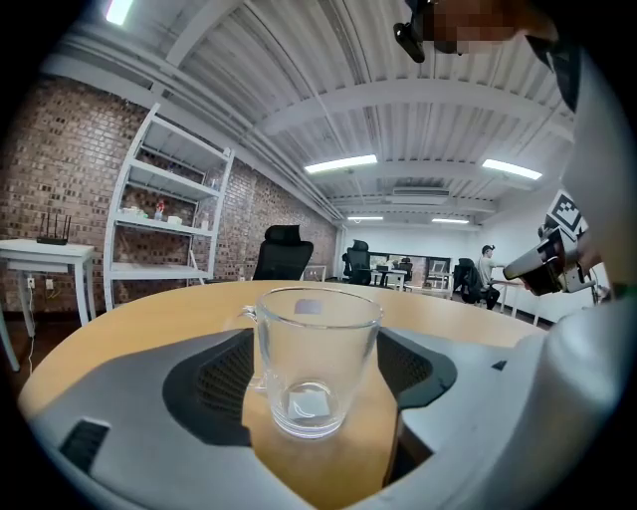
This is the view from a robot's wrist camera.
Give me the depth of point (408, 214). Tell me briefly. Measured from the camera, point (408, 214) is 4.60 metres away.
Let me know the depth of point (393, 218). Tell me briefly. By my estimate, point (393, 218) is 4.84 metres from the camera.
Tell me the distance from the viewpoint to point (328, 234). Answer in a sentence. Seen from the camera, point (328, 234) lies at a depth of 5.69 metres.
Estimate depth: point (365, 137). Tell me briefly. Point (365, 137) is at a depth of 2.09 metres.
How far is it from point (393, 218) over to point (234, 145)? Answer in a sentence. Measured in 3D, the distance from point (393, 218) to point (234, 145) is 4.96 metres.
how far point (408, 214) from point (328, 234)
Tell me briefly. From point (408, 214) to point (328, 234) it is 2.94 metres.
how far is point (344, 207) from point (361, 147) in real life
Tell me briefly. Between point (361, 147) and point (344, 207), the distance is 2.54 metres.
